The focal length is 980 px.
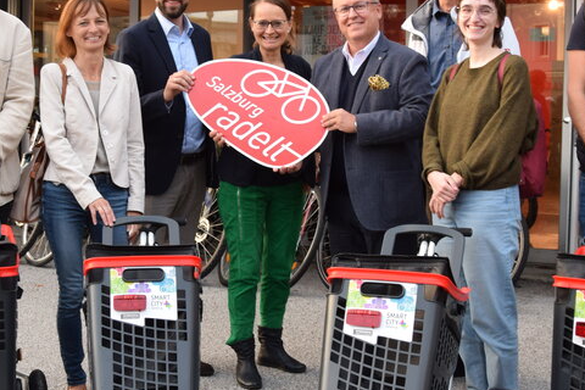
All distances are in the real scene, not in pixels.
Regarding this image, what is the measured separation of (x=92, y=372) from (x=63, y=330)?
739 millimetres

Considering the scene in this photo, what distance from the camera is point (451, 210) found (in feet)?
12.4

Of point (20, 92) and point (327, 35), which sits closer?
point (20, 92)

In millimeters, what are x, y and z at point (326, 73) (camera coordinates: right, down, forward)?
(147, -536, 4321)

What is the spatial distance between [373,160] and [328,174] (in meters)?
0.29

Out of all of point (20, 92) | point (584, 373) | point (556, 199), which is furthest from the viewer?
point (556, 199)

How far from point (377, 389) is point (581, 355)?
0.68 m

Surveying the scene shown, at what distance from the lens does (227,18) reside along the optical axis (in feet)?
27.8

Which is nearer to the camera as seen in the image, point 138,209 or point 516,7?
point 138,209

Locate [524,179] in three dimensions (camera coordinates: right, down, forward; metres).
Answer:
(1.00, -0.07, 4.26)

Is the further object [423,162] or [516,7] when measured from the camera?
[516,7]

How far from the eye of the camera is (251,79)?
14.2 feet

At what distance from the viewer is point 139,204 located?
394 cm

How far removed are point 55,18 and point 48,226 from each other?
6.05 metres

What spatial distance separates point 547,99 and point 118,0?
3999 millimetres

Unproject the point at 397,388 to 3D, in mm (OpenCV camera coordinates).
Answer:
(309, 568, 2927)

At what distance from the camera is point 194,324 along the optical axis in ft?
10.6

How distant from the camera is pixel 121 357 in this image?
10.4ft

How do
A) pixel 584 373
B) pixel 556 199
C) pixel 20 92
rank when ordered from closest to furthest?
pixel 584 373 → pixel 20 92 → pixel 556 199

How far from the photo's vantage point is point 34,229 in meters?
7.42

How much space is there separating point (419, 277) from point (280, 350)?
1.93 metres

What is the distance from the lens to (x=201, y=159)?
4.67m

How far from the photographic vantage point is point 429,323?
2939 millimetres
